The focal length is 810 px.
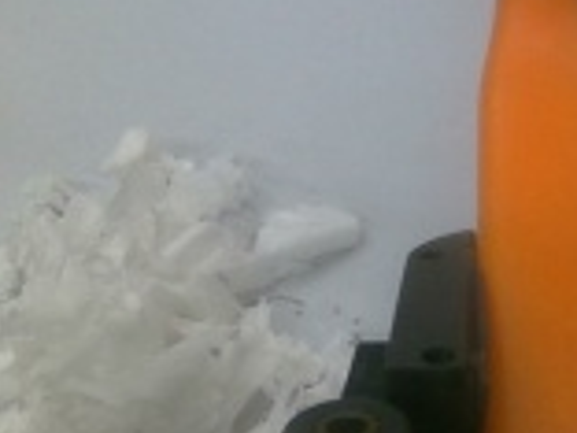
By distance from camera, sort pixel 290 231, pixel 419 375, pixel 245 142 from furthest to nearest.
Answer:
1. pixel 245 142
2. pixel 290 231
3. pixel 419 375

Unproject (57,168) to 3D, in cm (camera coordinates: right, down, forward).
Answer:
(-7.6, -1.6, 30.1)

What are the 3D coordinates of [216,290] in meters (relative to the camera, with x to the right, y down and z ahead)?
(-0.019, 0.021, 0.238)

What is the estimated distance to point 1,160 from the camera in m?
0.313

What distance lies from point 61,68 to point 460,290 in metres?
0.279

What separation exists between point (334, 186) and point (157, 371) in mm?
75

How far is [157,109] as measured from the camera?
307 mm

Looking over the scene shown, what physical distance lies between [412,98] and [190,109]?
8.1cm

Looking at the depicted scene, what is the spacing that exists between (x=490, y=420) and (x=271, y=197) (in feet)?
0.581

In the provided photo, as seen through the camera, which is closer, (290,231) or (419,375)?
(419,375)

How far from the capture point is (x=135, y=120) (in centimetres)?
30.7

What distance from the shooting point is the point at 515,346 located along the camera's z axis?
0.294 feet

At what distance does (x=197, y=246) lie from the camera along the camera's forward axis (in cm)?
25.3

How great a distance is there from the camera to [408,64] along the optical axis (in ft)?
0.922

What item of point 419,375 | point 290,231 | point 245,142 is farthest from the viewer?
point 245,142

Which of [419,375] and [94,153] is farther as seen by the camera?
[94,153]

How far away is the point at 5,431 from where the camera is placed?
0.228 meters

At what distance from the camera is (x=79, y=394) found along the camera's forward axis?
0.742ft

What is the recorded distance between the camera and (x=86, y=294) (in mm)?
253

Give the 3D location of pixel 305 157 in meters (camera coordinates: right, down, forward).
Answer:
(0.007, -0.019, 0.266)

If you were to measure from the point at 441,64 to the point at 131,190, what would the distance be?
0.110 meters

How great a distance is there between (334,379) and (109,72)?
178 millimetres
